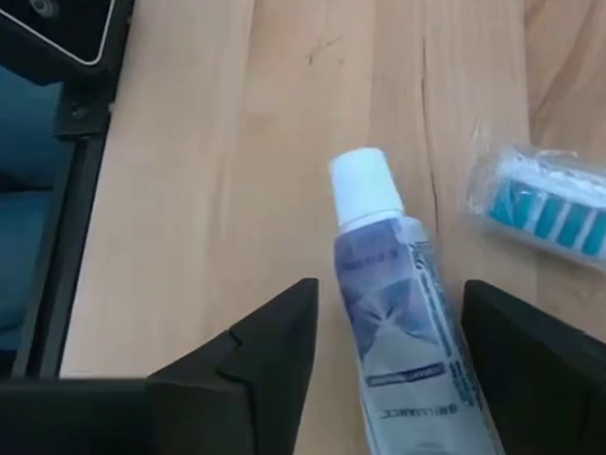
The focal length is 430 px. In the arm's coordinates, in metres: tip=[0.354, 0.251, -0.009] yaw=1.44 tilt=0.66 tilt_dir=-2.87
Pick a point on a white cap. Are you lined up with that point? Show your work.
White cap: at (366, 188)
Spot straight below the gripper: (401, 294)
Offset right in the picture ~ -0.004 m
Offset up in the picture ~ 0.023 m
Picture right, in the arm's axes = (cos(yaw), sin(yaw)) = (cos(1.44), sin(1.44)) = (0.130, 0.991)
Picture up, in the arm's axes = (-sin(yaw), cos(yaw)) = (-0.991, 0.130)
Move = offset right * picture right + offset up * picture up = -0.004 * (0.130, 0.991) + 0.023 * (-0.991, 0.130) = (-0.023, -0.001) m
New position = tip + move = (0.354, 0.251) + (-0.023, -0.001) = (0.331, 0.250) m
Distance to move = sqrt((-0.023)**2 + (-0.001)**2) = 0.023 m
Lined up (within 0.02 m)? 0.023 >= 0.02, so no
